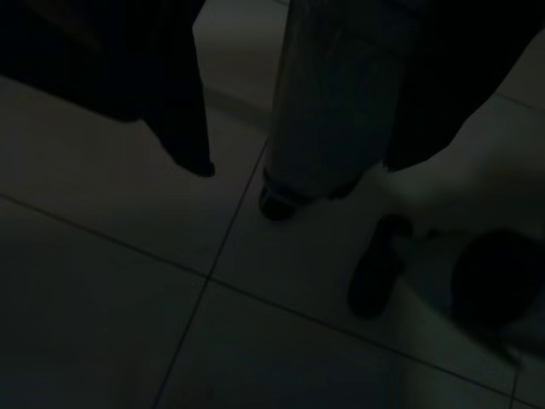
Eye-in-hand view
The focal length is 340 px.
Question: Depth of the spot at pixel (238, 272) from the viewer? Tell me briefly.
Answer: Maybe 53 cm.

Question: From the camera, how far is the spot at pixel (73, 211)? Tell me briefly.
Answer: Roughly 52 cm from the viewpoint.

Question: Give me the depth of the spot at pixel (76, 24). Tell me briefly.
Answer: Looks like 7 cm.

Question: Does the spot at pixel (225, 192) sit beyond the 40 cm mark from the camera?
Answer: Yep.

Question: How far do you reckon the spot at pixel (197, 211) is from the spot at pixel (225, 192)? Tell me briefly.
Answer: roughly 5 cm

Question: I'd like to know the distance between the spot at pixel (73, 211) and the spot at pixel (238, 272). Tell me briefly.
Answer: Around 27 cm, point to point.

Question: I'm wondering how far the spot at pixel (206, 300) is from the spot at pixel (197, 277). Tell me briefly.
Answer: About 4 cm.

Question: distance from camera to the spot at pixel (206, 300)? Tell me briefly.
Answer: 51 cm or so.

